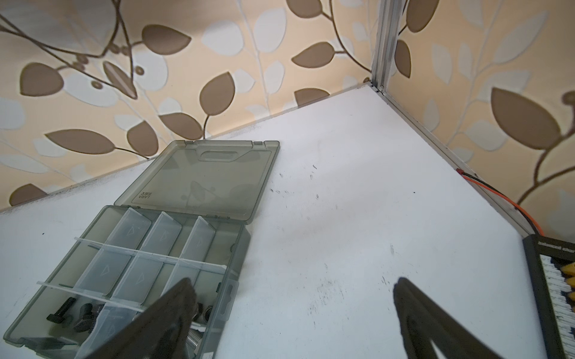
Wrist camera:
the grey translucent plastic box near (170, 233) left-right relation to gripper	left
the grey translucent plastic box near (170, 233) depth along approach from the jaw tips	8.5 inches
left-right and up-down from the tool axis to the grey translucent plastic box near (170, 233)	left by 8.5 inches, down by 6.4 inches
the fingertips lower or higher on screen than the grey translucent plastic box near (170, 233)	lower
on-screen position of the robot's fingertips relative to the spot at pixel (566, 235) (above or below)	below
